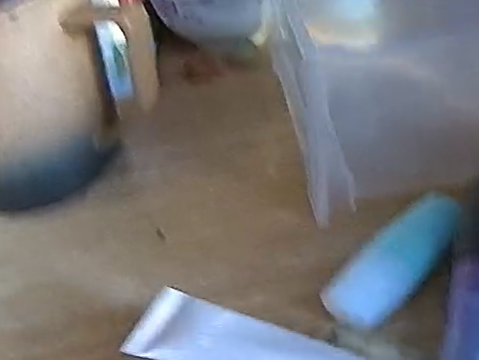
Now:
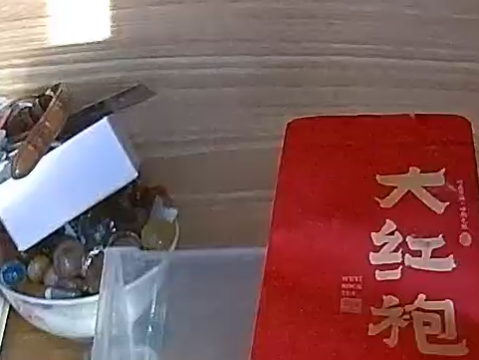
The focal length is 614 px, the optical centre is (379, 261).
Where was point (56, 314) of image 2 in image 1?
[216, 9]
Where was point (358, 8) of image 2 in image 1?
out of view
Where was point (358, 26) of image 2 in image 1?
out of view
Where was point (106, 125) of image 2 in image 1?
out of view
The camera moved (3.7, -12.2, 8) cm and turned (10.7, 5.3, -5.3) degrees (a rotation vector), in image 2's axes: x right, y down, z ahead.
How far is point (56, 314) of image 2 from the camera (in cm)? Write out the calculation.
In image 1: (216, 9)
Lens distortion: too large to triangulate
Depth ~ 26.5 cm
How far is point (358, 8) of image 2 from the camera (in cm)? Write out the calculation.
In image 1: out of view, so can't triangulate
Depth ~ 33.9 cm
